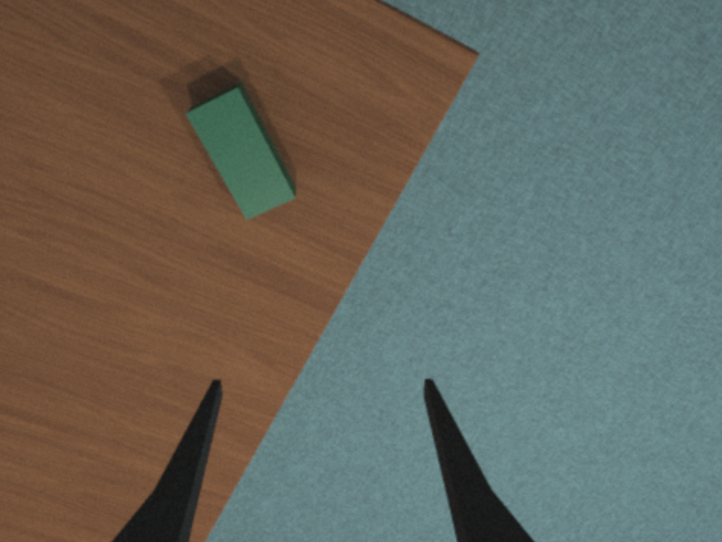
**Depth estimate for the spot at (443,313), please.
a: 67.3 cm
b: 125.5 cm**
b

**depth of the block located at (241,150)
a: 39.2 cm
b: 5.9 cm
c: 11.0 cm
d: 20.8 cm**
a

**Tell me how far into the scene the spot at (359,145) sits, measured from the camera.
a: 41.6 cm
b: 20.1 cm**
a

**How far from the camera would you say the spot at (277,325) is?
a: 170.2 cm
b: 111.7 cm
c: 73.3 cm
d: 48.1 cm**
d

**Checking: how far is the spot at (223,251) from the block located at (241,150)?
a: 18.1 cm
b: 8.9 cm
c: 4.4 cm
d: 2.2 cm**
b

